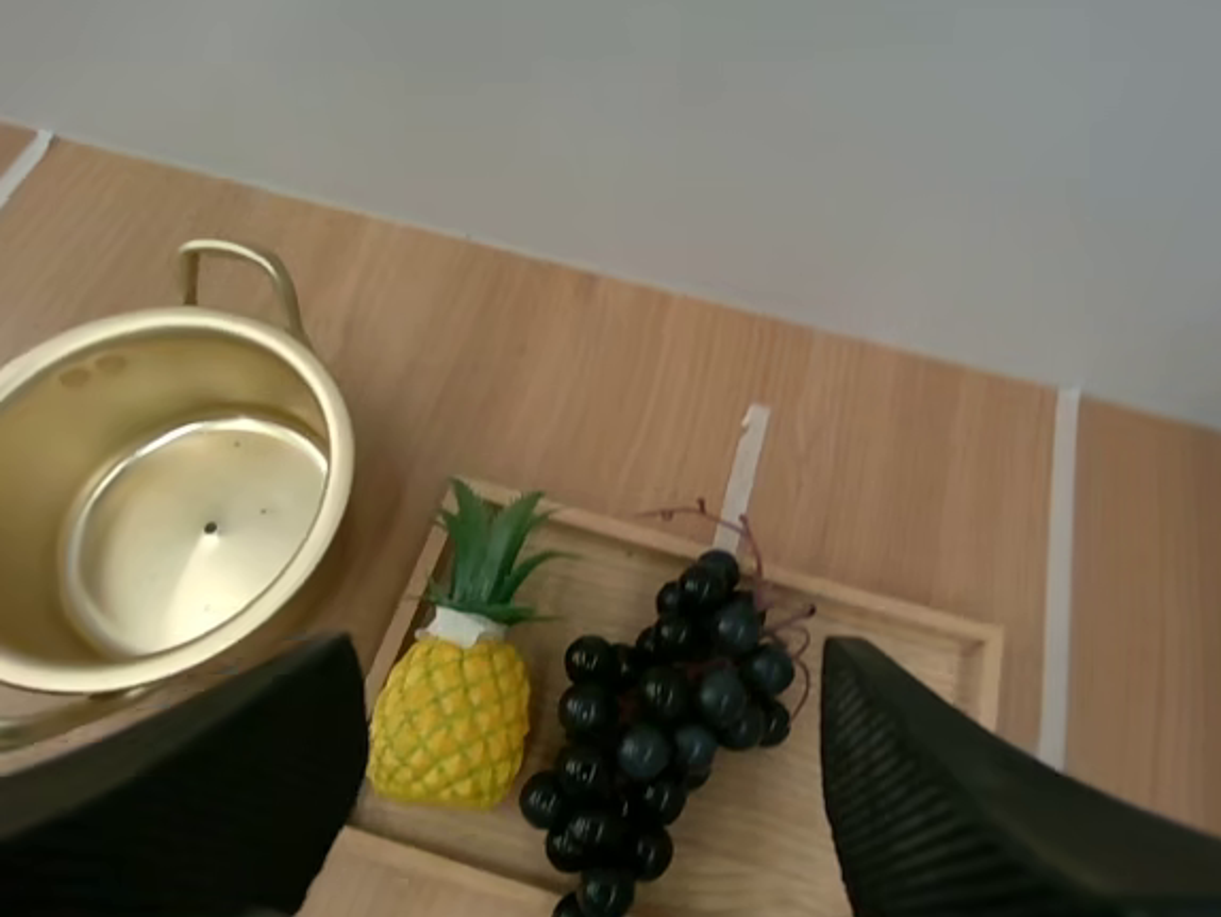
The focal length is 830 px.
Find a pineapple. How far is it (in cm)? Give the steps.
Position in the image: (452, 713)
Edge pixels: (435, 804), (488, 504)
Apparent size = √((488 - 435)² + (804 - 504)²) = 305 px
True size ≈ 11.3 cm
Depth = focal length · true size / apparent size = 830 · 11.3 / 305 = 30.8 cm
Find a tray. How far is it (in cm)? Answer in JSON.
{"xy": [754, 877], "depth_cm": 33.2}
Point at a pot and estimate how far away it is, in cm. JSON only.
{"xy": [177, 441], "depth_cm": 39.1}
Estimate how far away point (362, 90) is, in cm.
38.9
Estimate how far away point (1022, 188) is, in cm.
34.1
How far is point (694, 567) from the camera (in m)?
0.345
